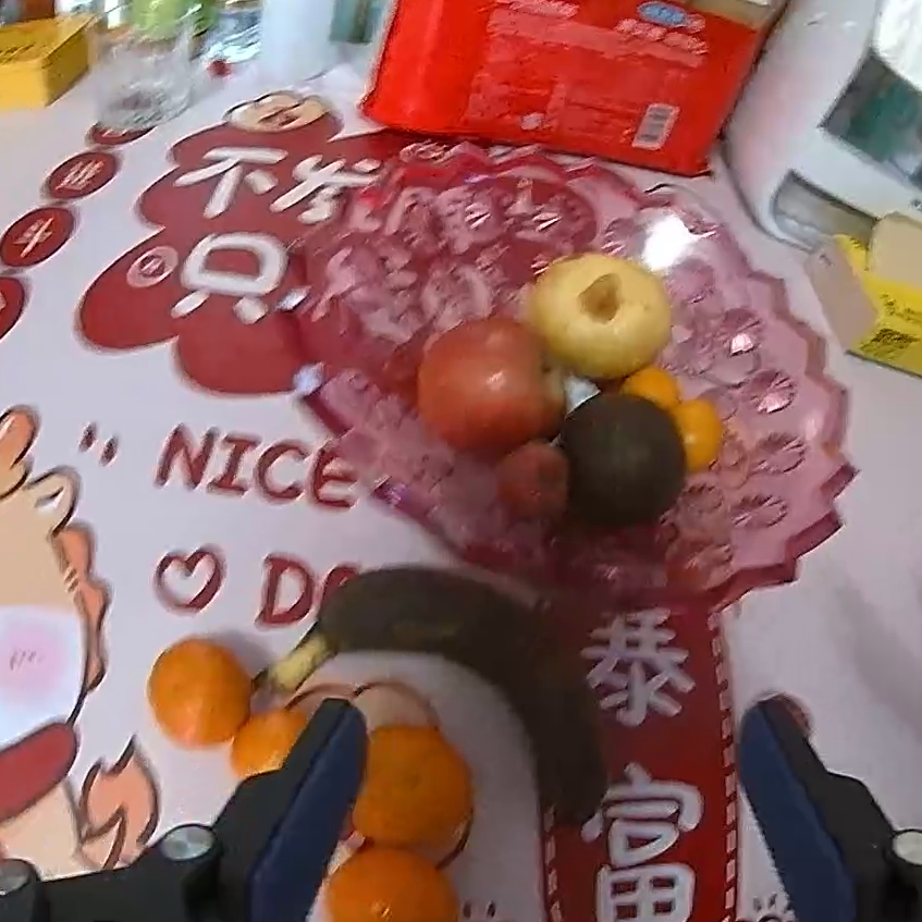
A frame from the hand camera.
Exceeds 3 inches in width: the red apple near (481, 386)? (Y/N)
N
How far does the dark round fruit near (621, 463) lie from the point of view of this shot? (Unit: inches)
10.4 inches
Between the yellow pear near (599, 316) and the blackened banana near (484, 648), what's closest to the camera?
the blackened banana
